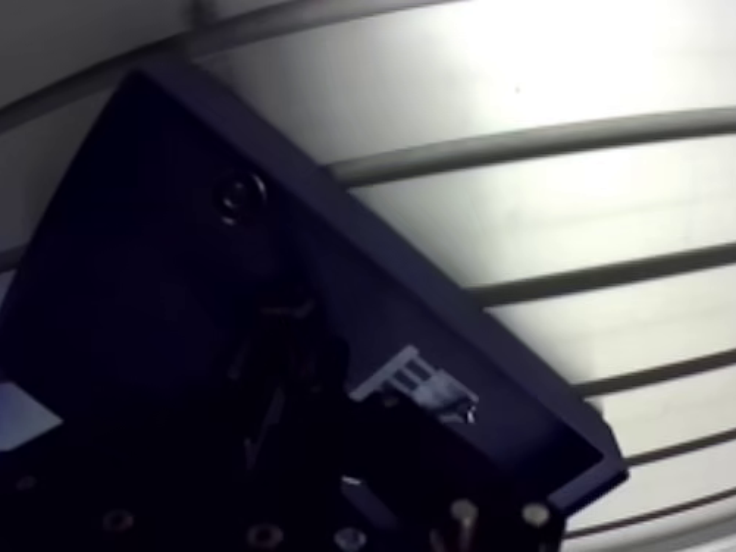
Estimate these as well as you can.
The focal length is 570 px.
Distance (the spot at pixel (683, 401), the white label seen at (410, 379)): 11.9cm
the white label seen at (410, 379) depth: 19.2cm
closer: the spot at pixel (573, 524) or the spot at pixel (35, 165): the spot at pixel (35, 165)
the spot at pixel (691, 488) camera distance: 23.3cm
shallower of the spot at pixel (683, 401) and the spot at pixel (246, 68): the spot at pixel (246, 68)
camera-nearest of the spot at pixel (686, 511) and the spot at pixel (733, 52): the spot at pixel (733, 52)
